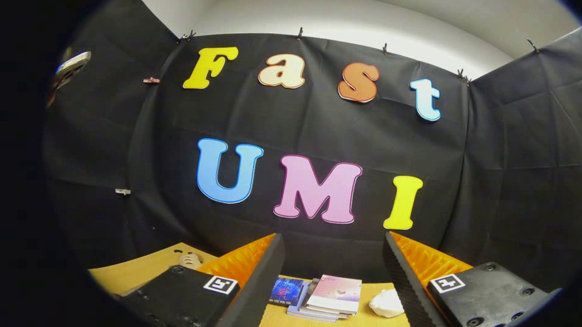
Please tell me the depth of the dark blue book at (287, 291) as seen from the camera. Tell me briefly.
57.6 cm, roughly.
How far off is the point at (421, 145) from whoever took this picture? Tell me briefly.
84.0 cm or so.
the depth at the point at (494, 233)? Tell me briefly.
Approximately 52.2 cm.
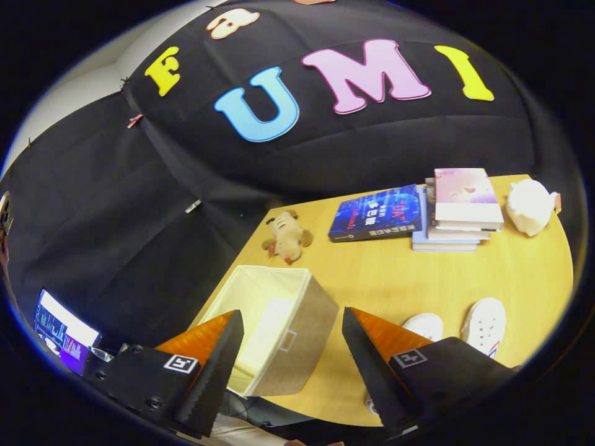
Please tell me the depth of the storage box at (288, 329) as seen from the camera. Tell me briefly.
25.0 cm, roughly.
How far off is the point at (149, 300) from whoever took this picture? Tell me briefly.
74.5 cm or so.
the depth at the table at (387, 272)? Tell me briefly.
Approximately 42.0 cm.
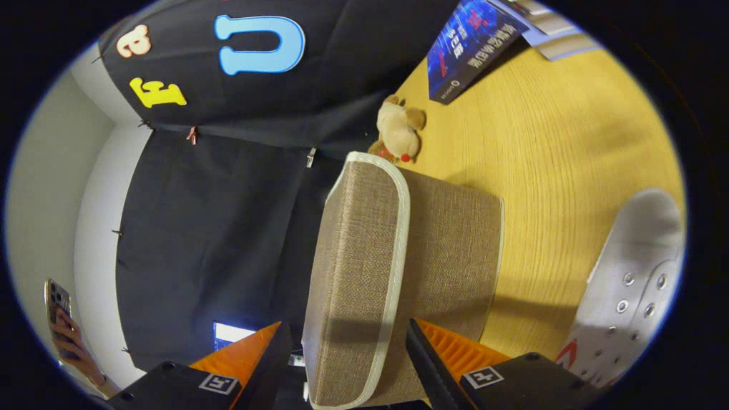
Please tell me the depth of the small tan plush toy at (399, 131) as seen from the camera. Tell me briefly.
48.4 cm, roughly.
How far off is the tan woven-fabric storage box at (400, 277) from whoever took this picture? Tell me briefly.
16.8 cm or so.
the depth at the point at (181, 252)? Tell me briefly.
Approximately 92.6 cm.
